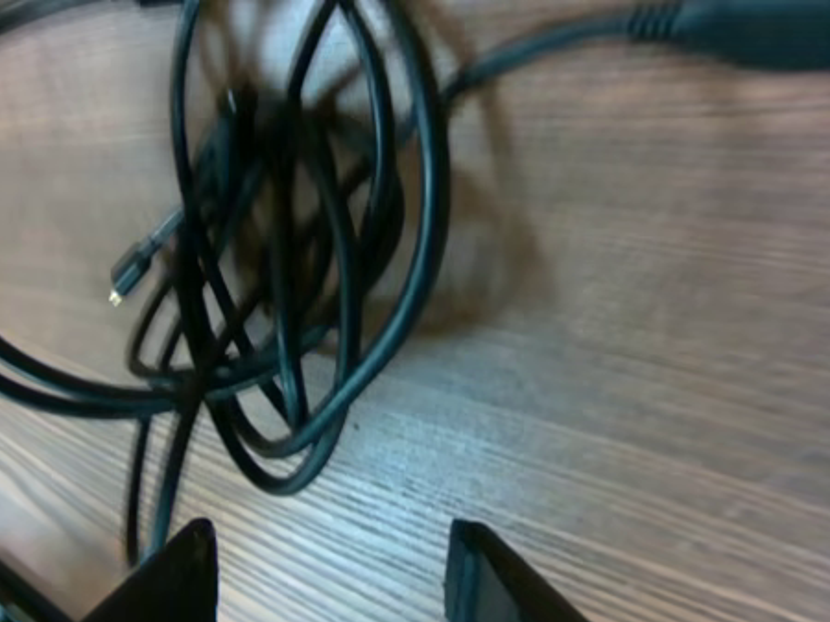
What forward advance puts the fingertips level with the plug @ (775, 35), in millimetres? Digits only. 69
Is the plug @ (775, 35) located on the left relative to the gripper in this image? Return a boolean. False
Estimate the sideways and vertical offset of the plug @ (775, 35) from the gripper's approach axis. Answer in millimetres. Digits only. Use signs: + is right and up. (92, 76)
